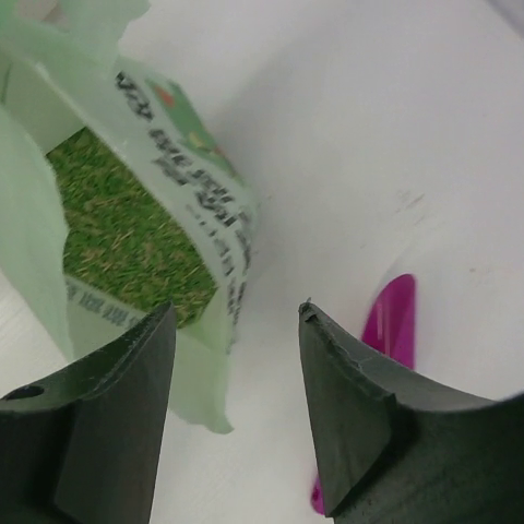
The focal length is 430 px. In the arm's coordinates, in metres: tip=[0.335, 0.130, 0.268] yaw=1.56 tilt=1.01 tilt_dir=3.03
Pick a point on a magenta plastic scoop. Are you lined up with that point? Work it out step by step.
Magenta plastic scoop: pixel (389, 330)
Spot straight below the gripper: (197, 311)
Gap right in the picture ≈ 0.168 m
Gap up in the picture ≈ -0.016 m
Picture right, in the arm's axes = (cos(yaw), sin(yaw)) = (cos(1.56), sin(1.56)) = (0.011, 1.000)
Picture up, in the arm's axes = (-sin(yaw), cos(yaw)) = (-1.000, 0.011)
Move = gap right × picture right + gap up × picture up = 0.168 × (0.011, 1.000) + (-0.016) × (-1.000, 0.011) = (0.018, 0.168) m
Target = tip + move = (0.335, 0.130) + (0.018, 0.168) = (0.353, 0.298) m
Length of the move = √(0.018² + 0.168²) = 0.169 m
Lined up (within 0.02 m)? 0.169 ≥ 0.02, so no
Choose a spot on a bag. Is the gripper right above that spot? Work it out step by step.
Bag: pixel (129, 104)
Spot straight below the gripper: (197, 311)
Gap right in the picture ≈ -0.045 m
Gap up in the picture ≈ 0.096 m
Picture right, in the arm's axes = (cos(yaw), sin(yaw)) = (cos(1.56), sin(1.56)) = (0.011, 1.000)
Picture up, in the arm's axes = (-sin(yaw), cos(yaw)) = (-1.000, 0.011)
Move = gap right × picture right + gap up × picture up = -0.045 × (0.011, 1.000) + 0.096 × (-1.000, 0.011) = (-0.096, -0.044) m
Target = tip + move = (0.335, 0.130) + (-0.096, -0.044) = (0.239, 0.086) m
Length of the move = √((-0.096)² + (-0.044)²) = 0.106 m
Lined up (within 0.02 m)? 0.106 ≥ 0.02, so no
